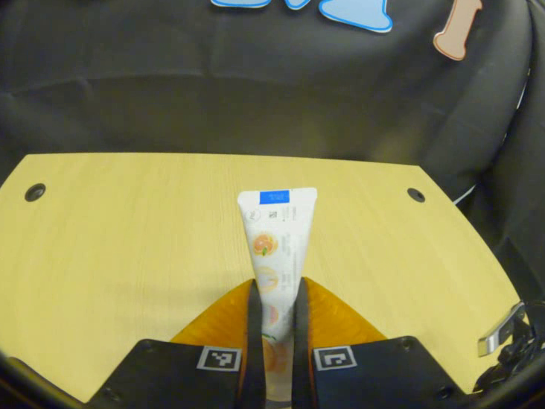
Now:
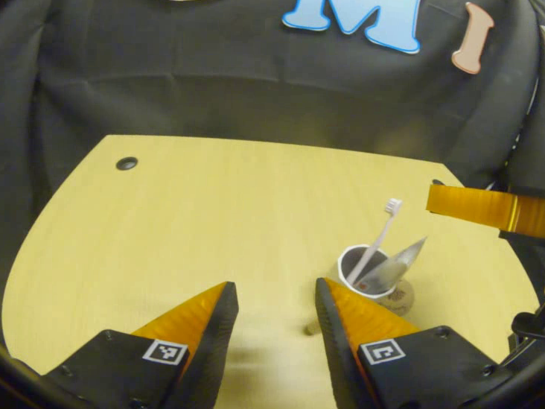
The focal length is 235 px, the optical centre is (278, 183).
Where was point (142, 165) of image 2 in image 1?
[50, 192]
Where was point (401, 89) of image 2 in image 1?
[368, 78]
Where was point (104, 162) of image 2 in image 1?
[15, 193]
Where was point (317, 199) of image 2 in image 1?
[242, 238]
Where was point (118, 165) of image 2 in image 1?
[26, 195]
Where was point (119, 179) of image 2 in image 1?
[26, 213]
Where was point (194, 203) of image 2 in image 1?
[88, 250]
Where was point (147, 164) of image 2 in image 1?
[55, 191]
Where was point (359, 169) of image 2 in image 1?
[310, 185]
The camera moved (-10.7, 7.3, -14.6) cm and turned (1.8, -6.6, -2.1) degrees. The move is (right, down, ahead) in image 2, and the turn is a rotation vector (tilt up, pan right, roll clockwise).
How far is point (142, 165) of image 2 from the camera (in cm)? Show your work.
Match in image 1: (50, 192)
Lens distortion: too large to triangulate
Depth by eye: about 52.3 cm
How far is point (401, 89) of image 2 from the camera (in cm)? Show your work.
Match in image 1: (368, 78)
Lens distortion: too large to triangulate
Depth by eye: about 67.9 cm
